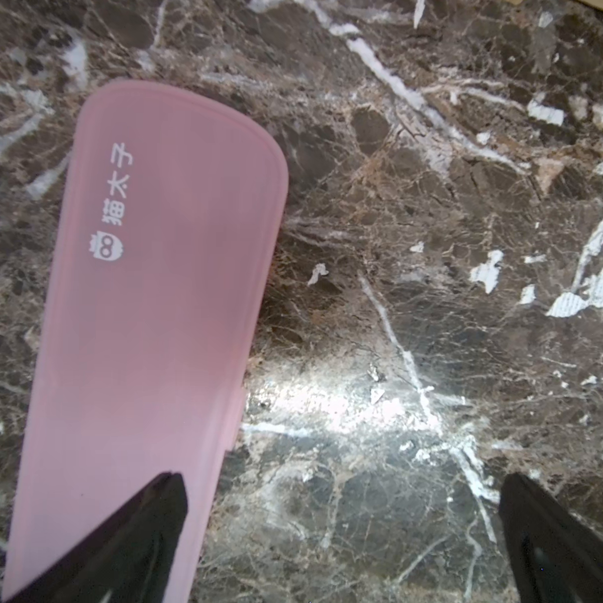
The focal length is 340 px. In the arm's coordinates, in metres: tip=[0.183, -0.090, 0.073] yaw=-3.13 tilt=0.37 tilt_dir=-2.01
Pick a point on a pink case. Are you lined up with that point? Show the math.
Pink case: at (176, 187)
Where the gripper would land: (318, 395)
Gap right in the picture ~ -0.051 m
Gap up in the picture ~ 0.084 m
Picture right, in the arm's axes = (cos(yaw), sin(yaw)) = (cos(-3.13), sin(-3.13)) = (-1.000, -0.012)
Picture up, in the arm's axes = (-sin(yaw), cos(yaw)) = (0.012, -1.000)
Move = gap right * picture right + gap up * picture up = -0.051 * (-1.000, -0.012) + 0.084 * (0.012, -1.000) = (0.052, -0.083) m
Goal = tip + move = (0.183, -0.090) + (0.052, -0.083) = (0.235, -0.173) m
Distance to move = sqrt(0.052**2 + (-0.083)**2) = 0.098 m
Lined up (within 0.02 m)? 0.098 >= 0.02, so no
